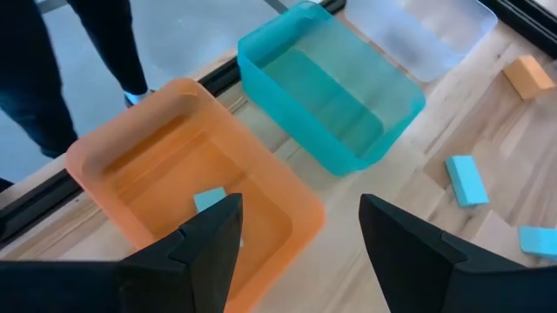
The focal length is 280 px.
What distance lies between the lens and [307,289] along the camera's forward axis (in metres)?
0.270

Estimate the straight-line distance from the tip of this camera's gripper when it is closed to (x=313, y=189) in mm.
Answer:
203

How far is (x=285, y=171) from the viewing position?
24.3 centimetres

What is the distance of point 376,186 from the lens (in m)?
0.327

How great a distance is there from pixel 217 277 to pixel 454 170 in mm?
355

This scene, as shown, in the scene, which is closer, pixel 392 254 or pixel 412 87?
pixel 392 254

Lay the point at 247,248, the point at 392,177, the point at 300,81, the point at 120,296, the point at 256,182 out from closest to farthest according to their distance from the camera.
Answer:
1. the point at 120,296
2. the point at 247,248
3. the point at 256,182
4. the point at 392,177
5. the point at 300,81

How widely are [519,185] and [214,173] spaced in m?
0.389

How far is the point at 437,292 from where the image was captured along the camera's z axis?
0.063m

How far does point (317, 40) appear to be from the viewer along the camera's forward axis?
1.220 ft

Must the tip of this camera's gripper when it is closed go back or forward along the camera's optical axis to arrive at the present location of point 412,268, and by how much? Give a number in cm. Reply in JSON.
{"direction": "back", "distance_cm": 3.7}

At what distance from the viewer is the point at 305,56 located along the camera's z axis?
0.382 m

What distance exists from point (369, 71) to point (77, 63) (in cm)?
144.0

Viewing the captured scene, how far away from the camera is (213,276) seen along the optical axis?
0.073 meters

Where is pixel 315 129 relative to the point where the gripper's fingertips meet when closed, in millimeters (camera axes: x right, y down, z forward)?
(24, -49, 169)

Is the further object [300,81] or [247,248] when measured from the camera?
[300,81]

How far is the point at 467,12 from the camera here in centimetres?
42.6

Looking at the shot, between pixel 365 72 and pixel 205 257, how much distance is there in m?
0.341

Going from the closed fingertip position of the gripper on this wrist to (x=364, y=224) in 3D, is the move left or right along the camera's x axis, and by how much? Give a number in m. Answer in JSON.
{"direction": "right", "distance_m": 0.020}

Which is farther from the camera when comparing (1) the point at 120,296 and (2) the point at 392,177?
(2) the point at 392,177

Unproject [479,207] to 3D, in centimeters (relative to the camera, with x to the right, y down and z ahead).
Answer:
(24.3, 5.9, 34.1)

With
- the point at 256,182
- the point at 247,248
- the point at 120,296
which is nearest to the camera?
the point at 120,296

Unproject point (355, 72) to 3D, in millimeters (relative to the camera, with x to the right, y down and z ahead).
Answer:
(98, -114, 369)

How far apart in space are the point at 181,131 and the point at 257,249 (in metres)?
0.149

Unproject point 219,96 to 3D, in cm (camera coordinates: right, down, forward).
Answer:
(-7.2, -7.4, 33.3)

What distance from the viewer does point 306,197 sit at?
0.244 metres

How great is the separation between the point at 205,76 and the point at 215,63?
32mm
